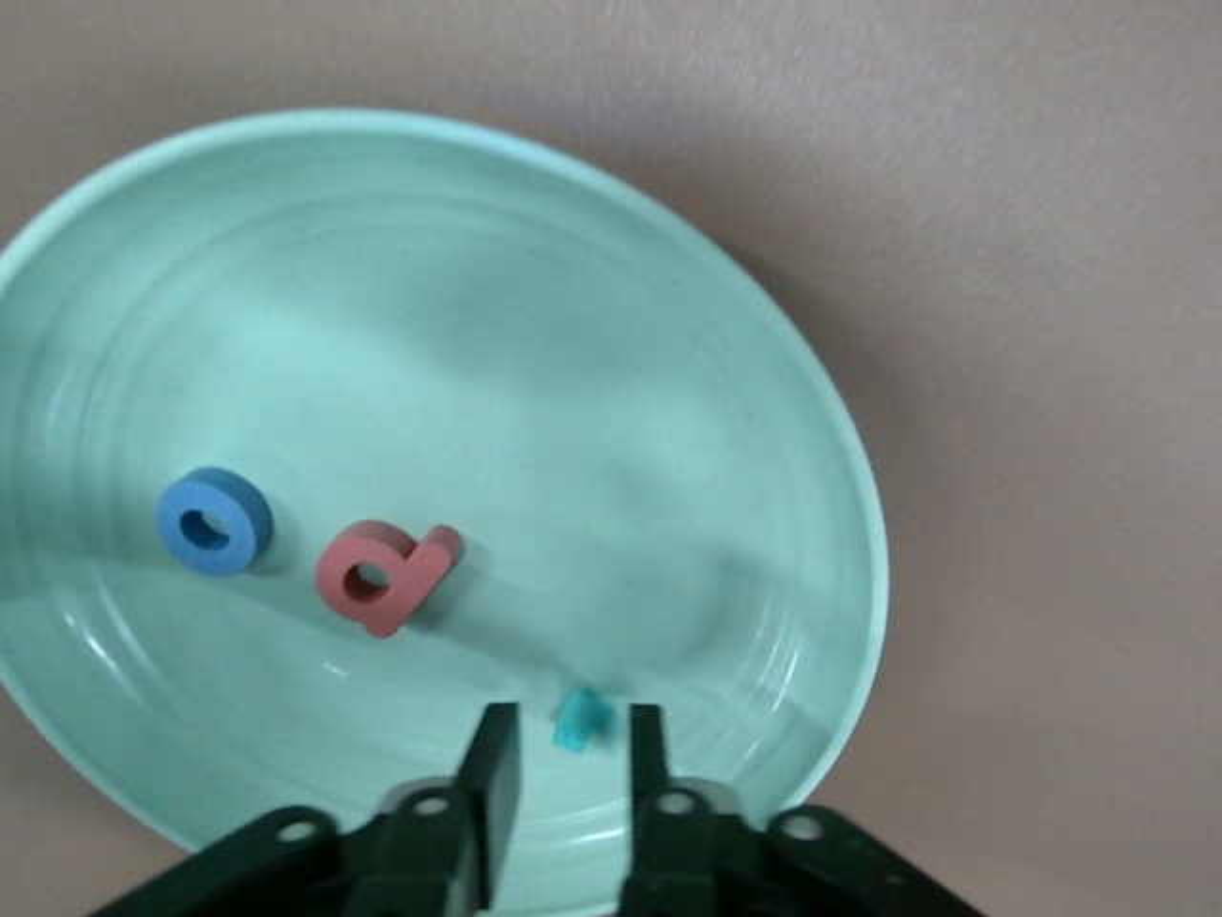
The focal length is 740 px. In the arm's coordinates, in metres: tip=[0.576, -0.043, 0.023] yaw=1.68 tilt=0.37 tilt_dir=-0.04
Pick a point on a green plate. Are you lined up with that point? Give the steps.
Green plate: pixel (575, 346)
Where the gripper would land: (581, 665)
Error right in the image ≈ 0.002 m
Error up in the image ≈ 0.082 m
Image right, in the arm's axes = (cos(yaw), sin(yaw)) = (cos(1.68), sin(1.68)) = (-0.109, 0.994)
Image up, in the arm's axes = (-sin(yaw), cos(yaw)) = (-0.994, -0.109)
Move = error right × image right + error up × image up = 0.002 × (-0.109, 0.994) + 0.082 × (-0.994, -0.109) = (-0.082, -0.007) m
New position = tip + move = (0.576, -0.043) + (-0.082, -0.007) = (0.494, -0.050) m
Length of the move = √((-0.082)² + (-0.007)²) = 0.082 m
Lined up (within 0.02 m)? 0.082 ≥ 0.02, so no
